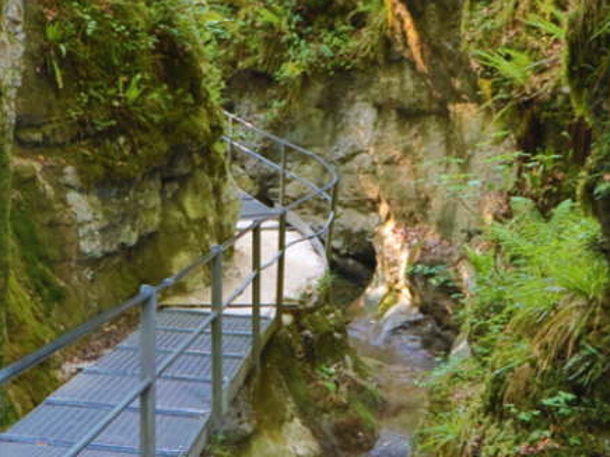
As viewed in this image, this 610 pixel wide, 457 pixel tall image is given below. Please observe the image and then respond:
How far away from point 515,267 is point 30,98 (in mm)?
3918

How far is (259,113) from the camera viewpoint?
15307 millimetres

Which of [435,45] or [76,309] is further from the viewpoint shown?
[435,45]

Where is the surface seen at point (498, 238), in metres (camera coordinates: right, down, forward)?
(1.27, 0.07, 5.58)

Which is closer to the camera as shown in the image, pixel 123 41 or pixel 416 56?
pixel 123 41

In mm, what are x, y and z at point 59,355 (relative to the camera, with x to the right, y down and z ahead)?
(-1883, 975, 6364)

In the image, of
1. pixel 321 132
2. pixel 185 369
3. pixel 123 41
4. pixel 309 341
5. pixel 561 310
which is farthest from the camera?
pixel 321 132

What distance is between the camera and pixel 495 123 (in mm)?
9221

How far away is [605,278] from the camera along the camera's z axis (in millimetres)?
4535

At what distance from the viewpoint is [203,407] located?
5.21 metres

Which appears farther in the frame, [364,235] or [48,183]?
[364,235]

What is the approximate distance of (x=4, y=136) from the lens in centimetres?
561

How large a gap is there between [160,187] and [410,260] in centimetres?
635

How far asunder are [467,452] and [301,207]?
429 inches

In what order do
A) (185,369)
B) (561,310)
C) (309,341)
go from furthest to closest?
(309,341) → (185,369) → (561,310)

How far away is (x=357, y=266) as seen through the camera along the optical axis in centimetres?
1541

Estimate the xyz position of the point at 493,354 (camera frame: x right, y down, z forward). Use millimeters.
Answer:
(1162, 781, 5253)

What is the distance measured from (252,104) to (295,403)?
8.16 meters

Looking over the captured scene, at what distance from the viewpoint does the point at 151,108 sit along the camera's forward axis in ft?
24.0

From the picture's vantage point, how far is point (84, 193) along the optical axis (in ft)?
21.9

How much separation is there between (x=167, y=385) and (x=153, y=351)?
2009 millimetres

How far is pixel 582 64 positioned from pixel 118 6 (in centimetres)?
399

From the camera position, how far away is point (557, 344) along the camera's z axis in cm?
456
